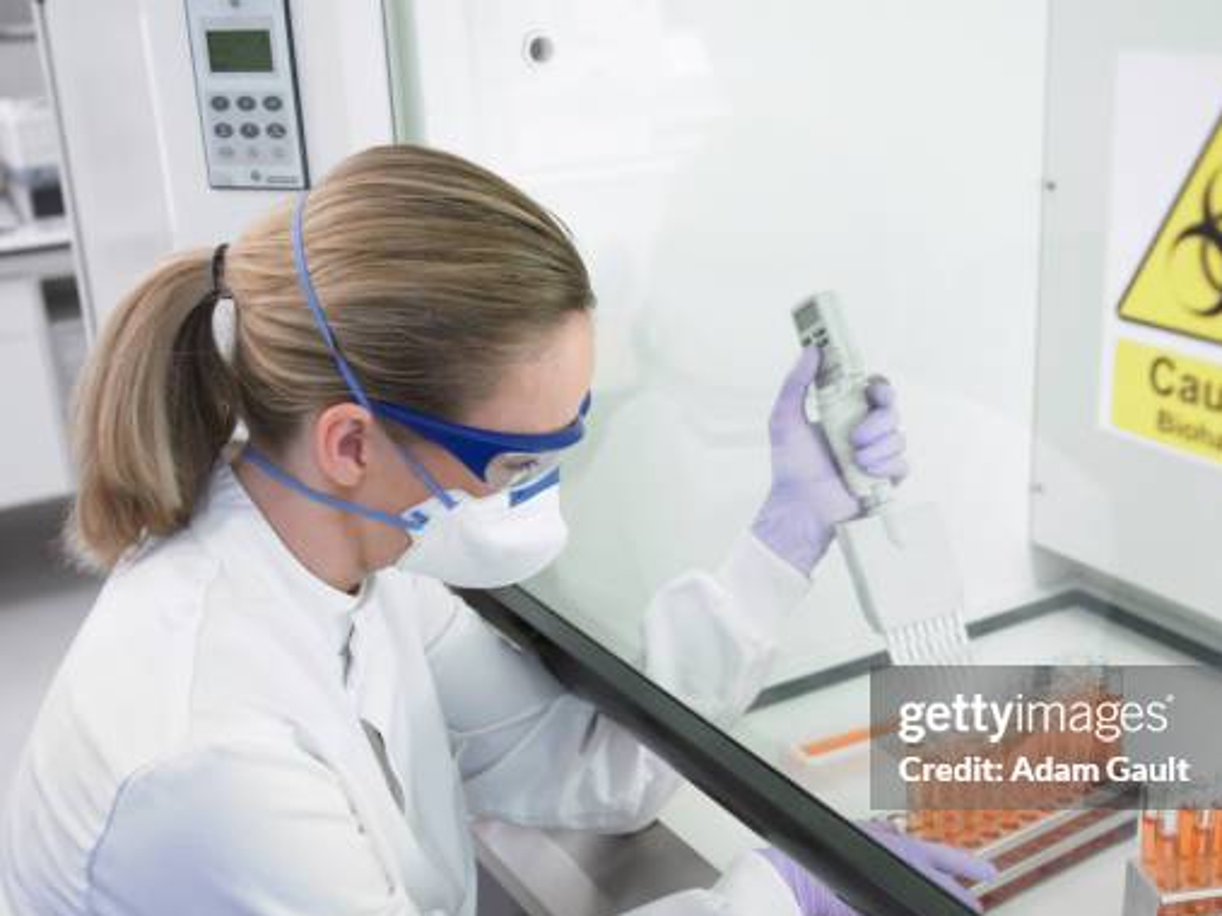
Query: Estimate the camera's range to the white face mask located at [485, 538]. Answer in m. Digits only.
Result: 1.36
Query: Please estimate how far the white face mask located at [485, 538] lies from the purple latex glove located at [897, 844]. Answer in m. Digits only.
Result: 0.31
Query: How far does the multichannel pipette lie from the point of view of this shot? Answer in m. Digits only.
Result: 1.45
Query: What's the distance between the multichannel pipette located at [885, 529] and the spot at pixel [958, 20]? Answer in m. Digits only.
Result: 0.33
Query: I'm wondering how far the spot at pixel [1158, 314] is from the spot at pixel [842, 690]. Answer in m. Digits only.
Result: 0.32
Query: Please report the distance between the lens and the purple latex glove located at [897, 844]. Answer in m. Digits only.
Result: 1.30
